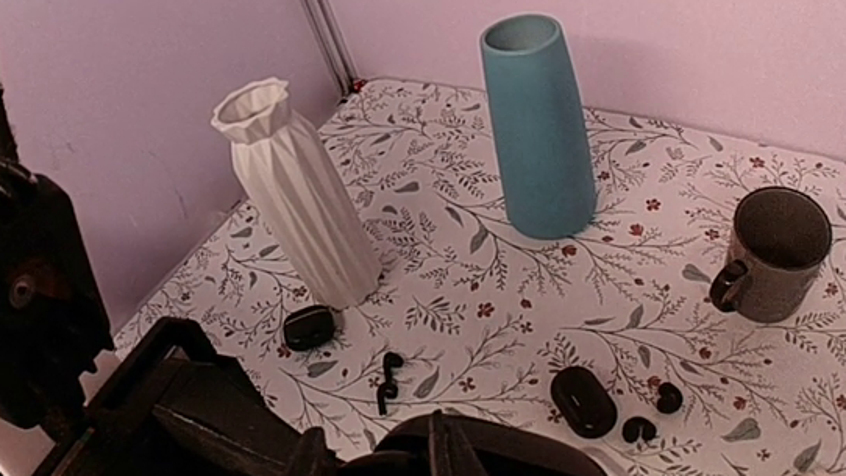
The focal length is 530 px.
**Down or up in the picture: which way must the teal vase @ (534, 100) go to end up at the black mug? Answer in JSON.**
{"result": "down"}

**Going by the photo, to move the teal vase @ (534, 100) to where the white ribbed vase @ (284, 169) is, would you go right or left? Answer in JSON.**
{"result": "left"}

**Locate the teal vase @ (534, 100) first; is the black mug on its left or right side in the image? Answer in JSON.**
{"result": "right"}

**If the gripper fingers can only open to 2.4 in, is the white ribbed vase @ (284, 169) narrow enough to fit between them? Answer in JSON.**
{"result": false}

